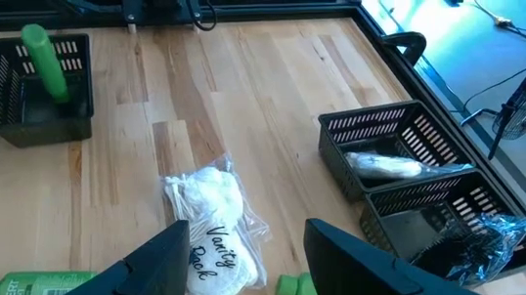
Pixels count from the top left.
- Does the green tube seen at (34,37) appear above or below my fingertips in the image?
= above
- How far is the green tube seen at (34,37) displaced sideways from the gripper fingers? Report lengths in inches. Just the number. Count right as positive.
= -8.4
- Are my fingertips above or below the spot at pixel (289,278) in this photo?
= above
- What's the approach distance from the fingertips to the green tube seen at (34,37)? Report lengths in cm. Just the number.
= 27.4
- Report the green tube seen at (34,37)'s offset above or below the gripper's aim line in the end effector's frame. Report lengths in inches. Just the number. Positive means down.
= -3.0
